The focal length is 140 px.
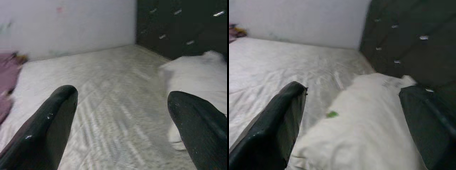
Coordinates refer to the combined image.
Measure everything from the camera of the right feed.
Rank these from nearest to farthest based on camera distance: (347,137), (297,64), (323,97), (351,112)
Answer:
(347,137) → (351,112) → (323,97) → (297,64)

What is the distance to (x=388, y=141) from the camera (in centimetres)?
37.3

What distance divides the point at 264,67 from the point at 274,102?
0.934 metres

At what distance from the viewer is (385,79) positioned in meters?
0.676

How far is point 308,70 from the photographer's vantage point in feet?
3.081

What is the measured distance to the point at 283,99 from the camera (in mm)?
72

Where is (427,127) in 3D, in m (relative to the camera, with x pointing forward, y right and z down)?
(0.073, 0.043, 0.022)

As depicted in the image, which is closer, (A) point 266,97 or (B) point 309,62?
(A) point 266,97

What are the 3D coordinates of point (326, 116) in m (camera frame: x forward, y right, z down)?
(0.470, -0.049, 0.107)

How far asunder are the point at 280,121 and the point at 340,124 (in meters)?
0.370

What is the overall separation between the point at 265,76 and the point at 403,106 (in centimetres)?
85.4

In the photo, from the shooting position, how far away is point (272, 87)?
0.730 meters

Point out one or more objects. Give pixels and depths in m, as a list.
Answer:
- pillow (370, 124): 0.408 m

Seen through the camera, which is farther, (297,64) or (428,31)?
(297,64)

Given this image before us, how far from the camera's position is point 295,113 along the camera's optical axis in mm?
81

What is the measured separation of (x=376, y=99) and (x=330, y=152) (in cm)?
23.1

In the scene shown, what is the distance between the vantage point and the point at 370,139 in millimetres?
370

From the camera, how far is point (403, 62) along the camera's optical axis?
0.805 m
